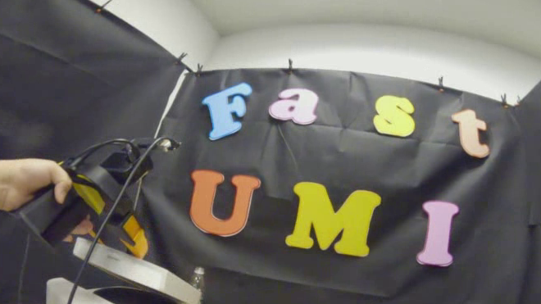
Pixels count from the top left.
From where the picture was taken, point (370, 240) is about 953mm away.
The z-distance from the camera to point (288, 239) is 1005mm.
Point (251, 260) is at a depth of 984mm.
In this image, the depth of point (427, 105) is roughly 1153mm.
The 3D distance between point (251, 260) and point (288, 239) comes to 182mm.
In the real scene, point (340, 135) and point (370, 240) are separated by 535mm, point to point.
From the look of it, point (284, 157) is 1168mm from the camera.
Point (300, 195) is at a depth of 1075mm.
